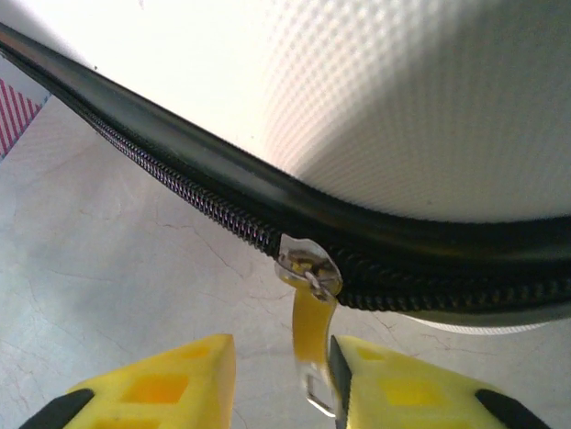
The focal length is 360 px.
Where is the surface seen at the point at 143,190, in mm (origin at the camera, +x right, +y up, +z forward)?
(-111, 19, 281)

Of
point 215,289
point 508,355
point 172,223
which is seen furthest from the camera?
point 172,223

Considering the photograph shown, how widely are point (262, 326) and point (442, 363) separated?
0.278ft

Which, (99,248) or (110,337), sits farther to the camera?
(99,248)

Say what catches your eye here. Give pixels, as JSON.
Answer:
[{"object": "black zipper band", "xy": [375, 239]}]

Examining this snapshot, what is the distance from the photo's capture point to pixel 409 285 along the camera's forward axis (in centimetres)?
7.8

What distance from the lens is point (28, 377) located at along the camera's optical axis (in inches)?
9.55

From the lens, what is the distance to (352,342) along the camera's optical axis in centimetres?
8.4

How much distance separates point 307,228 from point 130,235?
0.696ft

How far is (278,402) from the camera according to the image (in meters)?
0.162

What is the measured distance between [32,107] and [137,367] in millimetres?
577

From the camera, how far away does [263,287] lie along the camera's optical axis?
19.3 centimetres

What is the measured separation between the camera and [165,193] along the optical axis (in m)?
0.266

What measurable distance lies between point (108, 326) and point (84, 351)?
0.89 inches

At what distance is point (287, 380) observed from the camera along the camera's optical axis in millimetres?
165

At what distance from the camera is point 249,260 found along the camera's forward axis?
0.205 m

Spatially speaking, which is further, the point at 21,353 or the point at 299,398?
the point at 21,353

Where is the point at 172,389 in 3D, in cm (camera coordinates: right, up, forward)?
(-2.2, -3.4, 7.0)
